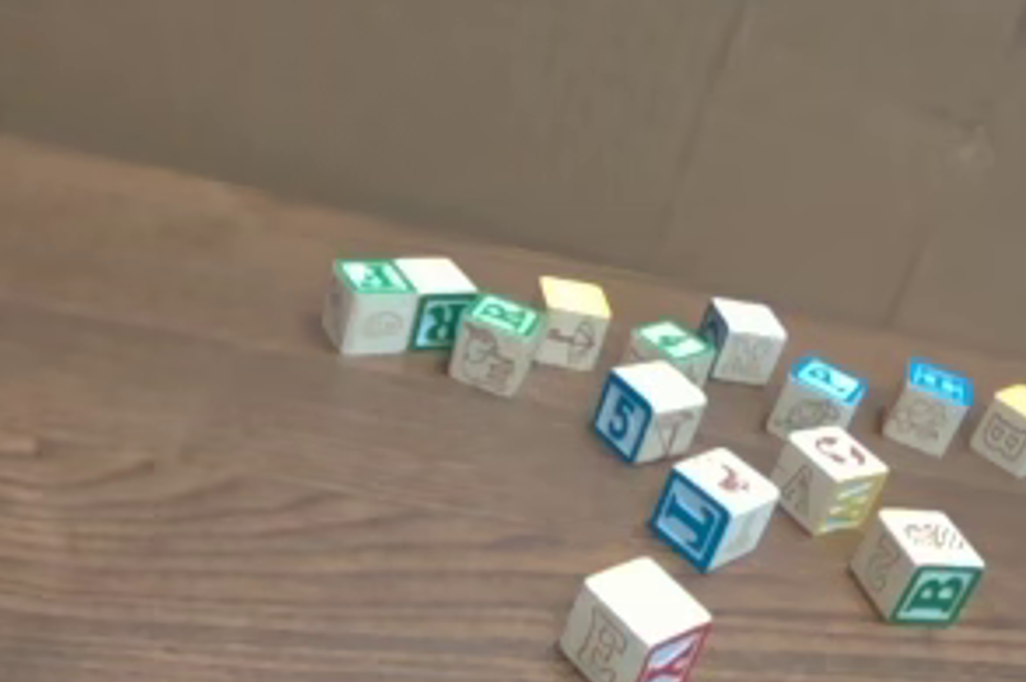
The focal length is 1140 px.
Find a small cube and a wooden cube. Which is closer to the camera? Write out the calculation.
Small cube: pixel (635, 638), depth ~ 33.5 cm
Wooden cube: pixel (719, 498), depth ~ 40.8 cm
Compare the depths: 33.5 < 40.8
Answer: small cube
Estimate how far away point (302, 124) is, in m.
0.618
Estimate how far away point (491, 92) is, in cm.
60.6
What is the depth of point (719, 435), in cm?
51.0
